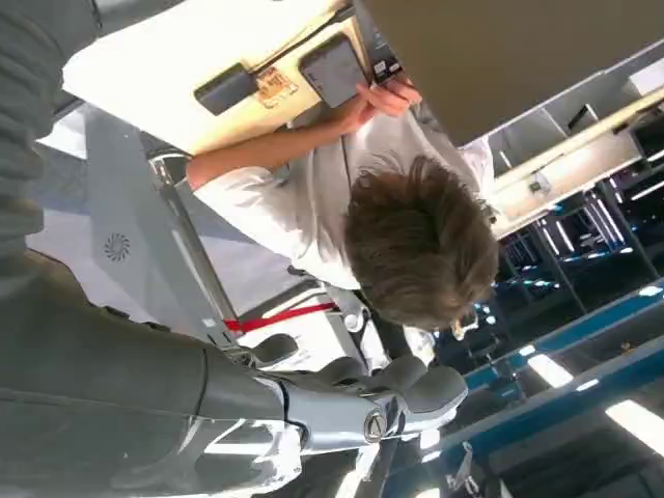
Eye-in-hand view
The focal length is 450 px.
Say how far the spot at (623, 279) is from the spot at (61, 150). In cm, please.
624.9 centimetres
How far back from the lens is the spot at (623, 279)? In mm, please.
5652 millimetres
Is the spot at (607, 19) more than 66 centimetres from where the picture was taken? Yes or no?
no
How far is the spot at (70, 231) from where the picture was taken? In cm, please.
228.2 centimetres
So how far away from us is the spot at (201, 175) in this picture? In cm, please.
67.9 centimetres
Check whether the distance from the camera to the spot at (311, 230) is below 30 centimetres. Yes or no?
no
